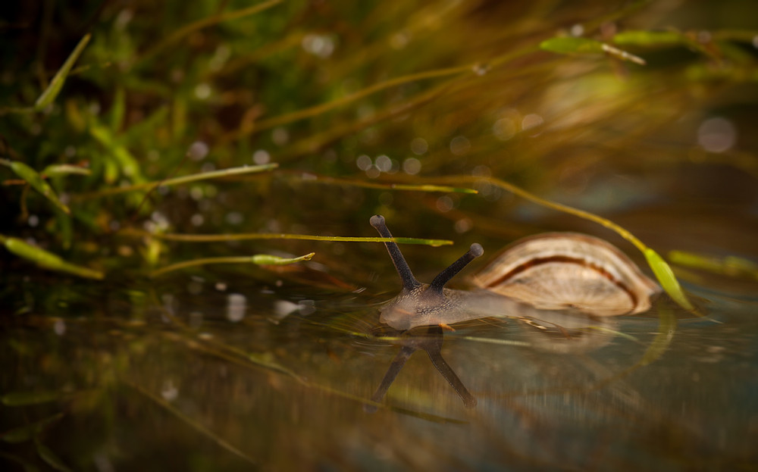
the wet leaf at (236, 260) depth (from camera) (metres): 0.08
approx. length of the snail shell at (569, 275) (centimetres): 2
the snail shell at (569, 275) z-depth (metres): 0.09
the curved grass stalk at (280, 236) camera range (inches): 3
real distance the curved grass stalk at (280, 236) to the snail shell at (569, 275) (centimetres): 3
